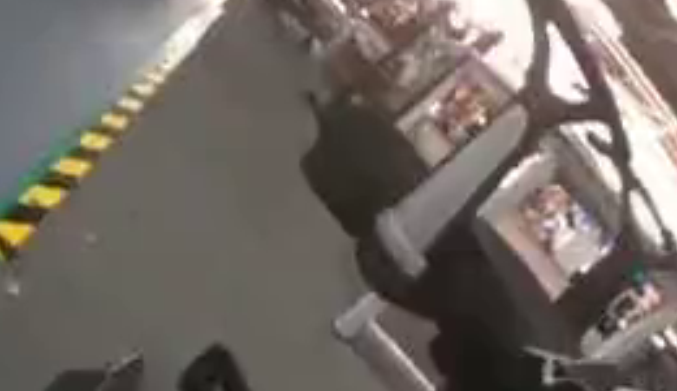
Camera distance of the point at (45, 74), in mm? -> 1632
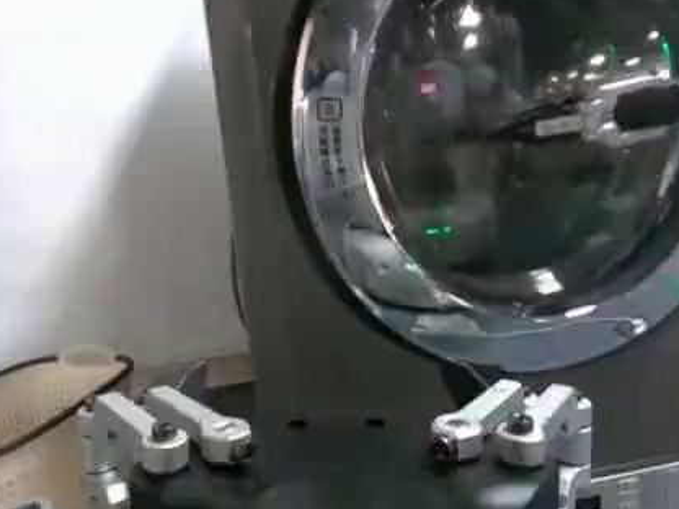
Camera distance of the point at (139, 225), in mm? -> 1401
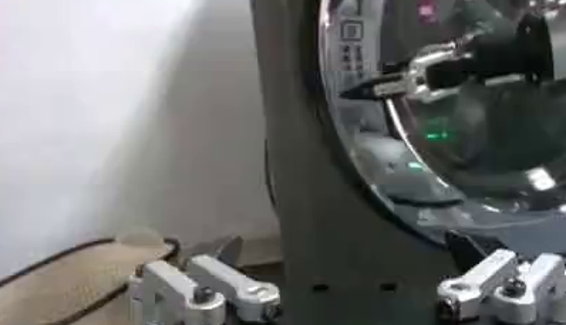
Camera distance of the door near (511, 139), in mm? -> 573
